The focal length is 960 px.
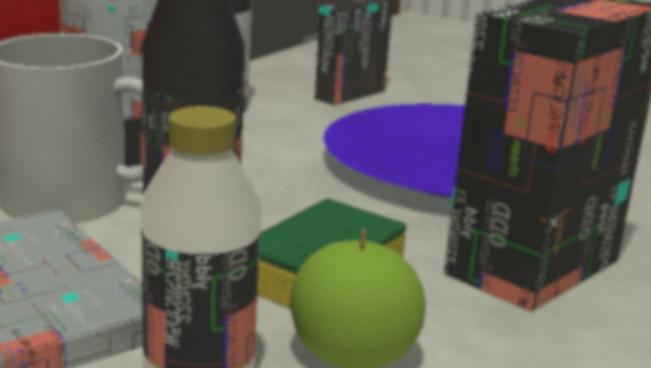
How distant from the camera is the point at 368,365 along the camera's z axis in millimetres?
480

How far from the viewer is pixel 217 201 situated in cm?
42.6

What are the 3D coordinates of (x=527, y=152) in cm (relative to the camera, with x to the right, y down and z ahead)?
(10.7, -1.7, 54.5)

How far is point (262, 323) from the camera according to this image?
53.4 cm

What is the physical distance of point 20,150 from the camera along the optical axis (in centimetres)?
61.1

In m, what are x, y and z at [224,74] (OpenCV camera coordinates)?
(-0.056, -0.061, 0.530)

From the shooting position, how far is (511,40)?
0.534m

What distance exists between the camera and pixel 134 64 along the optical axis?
705 mm

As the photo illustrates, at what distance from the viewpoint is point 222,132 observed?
1.393 ft

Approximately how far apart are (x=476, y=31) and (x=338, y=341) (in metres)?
0.192

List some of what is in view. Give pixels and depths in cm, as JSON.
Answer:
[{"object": "bottle", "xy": [201, 264], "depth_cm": 43.0}, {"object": "box", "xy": [352, 49], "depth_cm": 89.7}]

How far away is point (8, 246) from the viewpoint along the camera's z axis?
556 mm
